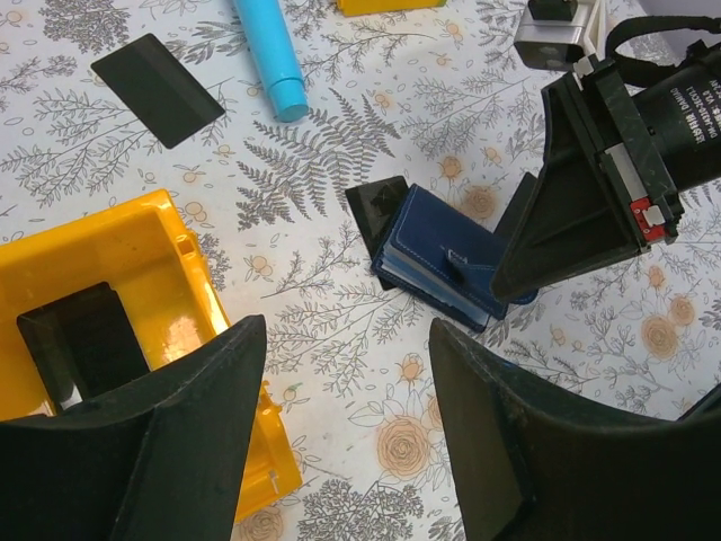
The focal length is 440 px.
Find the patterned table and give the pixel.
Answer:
(338,145)

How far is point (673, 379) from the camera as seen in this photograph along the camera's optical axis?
38.3 centimetres

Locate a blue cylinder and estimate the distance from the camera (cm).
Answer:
(270, 56), 32.4 cm

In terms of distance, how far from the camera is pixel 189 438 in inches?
3.13

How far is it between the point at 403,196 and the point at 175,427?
30.4cm

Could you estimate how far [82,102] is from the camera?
1.012ft

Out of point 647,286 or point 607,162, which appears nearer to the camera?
point 607,162

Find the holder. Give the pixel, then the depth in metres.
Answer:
(445, 254), 0.317 metres

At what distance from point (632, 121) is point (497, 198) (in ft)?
0.580

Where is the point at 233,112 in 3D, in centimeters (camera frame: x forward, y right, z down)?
(33.6, -9.1, -12.4)

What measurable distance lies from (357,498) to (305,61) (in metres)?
0.337

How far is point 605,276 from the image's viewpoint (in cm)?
39.1

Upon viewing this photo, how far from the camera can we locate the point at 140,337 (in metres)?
0.280

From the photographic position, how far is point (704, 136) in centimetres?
19.8

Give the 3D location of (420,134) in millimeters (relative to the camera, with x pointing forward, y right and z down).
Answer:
(376, 59, -119)

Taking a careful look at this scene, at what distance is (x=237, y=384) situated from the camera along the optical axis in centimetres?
11.1

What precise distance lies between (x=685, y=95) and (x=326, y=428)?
0.272m

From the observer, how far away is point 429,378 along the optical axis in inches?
12.83

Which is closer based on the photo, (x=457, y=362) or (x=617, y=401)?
(x=457, y=362)

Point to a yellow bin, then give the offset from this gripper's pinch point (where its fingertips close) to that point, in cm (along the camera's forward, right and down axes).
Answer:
(123, 242), offset (9.4, -12.5, -3.5)

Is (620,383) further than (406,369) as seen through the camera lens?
Yes
